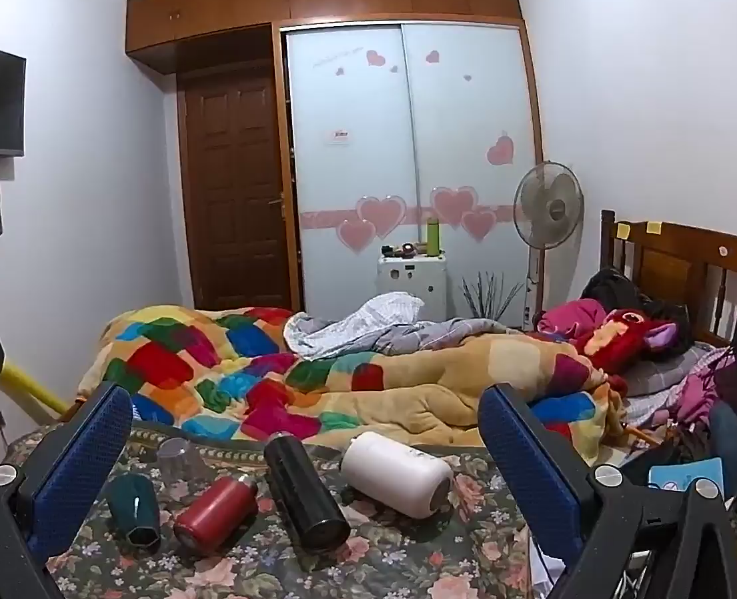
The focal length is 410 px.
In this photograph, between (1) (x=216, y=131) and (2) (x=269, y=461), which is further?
(1) (x=216, y=131)

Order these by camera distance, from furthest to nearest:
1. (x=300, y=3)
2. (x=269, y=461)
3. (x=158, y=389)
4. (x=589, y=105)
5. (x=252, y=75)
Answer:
(x=252, y=75) → (x=300, y=3) → (x=589, y=105) → (x=158, y=389) → (x=269, y=461)

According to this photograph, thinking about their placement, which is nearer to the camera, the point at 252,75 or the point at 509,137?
the point at 509,137

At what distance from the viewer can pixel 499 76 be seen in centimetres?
212.3

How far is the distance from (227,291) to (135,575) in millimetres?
2781

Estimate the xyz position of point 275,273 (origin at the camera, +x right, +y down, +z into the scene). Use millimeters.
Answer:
(-678, -191, 2952)

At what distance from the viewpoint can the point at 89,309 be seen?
175.8cm

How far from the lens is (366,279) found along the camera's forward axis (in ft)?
7.902

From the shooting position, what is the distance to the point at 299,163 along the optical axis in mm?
2242

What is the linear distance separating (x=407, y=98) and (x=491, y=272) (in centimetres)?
111.7

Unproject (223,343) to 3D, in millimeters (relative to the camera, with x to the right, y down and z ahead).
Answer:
(-428, 134, 1175)

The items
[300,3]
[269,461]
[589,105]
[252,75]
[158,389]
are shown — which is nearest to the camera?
[269,461]

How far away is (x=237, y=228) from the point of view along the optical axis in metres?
2.873

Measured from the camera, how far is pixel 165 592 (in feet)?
1.109

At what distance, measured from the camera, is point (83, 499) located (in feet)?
0.241

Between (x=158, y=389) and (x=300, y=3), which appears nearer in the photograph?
(x=158, y=389)

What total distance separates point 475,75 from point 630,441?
208.1cm

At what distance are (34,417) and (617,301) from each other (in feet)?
7.472

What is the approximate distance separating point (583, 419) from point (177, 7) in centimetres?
284.3

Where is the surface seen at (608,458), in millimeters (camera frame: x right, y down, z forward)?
(580, 376, 805)

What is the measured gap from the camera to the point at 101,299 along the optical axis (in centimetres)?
187.3

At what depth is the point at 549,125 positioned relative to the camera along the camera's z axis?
207.2 cm

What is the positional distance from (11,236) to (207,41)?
5.639ft
